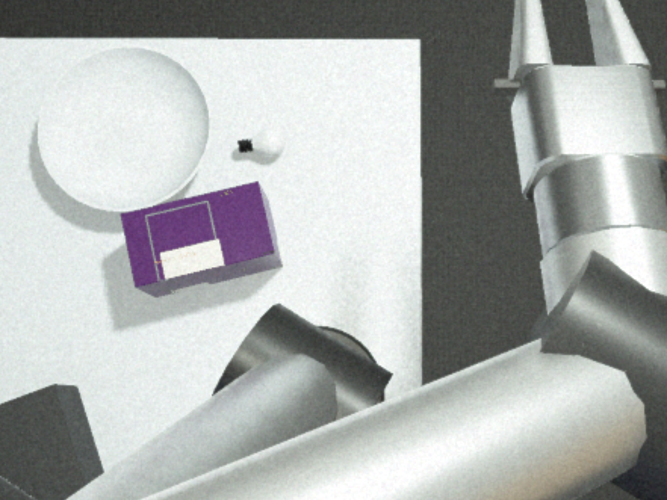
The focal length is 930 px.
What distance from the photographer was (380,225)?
913 millimetres

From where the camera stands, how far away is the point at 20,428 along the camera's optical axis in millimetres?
833

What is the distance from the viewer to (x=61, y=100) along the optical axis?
3.032ft

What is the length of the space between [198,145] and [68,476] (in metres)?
0.325

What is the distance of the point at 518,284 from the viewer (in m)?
1.755

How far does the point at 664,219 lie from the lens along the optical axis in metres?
0.479

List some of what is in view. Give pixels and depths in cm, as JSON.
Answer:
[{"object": "box", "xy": [201, 240], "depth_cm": 84.0}, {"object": "bowl", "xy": [124, 127], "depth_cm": 94.0}, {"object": "bulb", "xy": [263, 142], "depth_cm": 90.5}]

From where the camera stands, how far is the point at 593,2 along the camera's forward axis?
0.569 m

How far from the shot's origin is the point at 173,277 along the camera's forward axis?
2.743 ft

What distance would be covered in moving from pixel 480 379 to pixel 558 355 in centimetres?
4.3

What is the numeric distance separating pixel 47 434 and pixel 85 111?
317 millimetres

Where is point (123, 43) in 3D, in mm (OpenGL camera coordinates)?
(-213, 211, -959)

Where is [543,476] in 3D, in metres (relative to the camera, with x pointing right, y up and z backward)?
(0.090, -0.097, -0.394)

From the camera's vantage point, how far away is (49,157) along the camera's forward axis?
0.907 meters

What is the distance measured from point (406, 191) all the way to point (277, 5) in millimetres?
1070
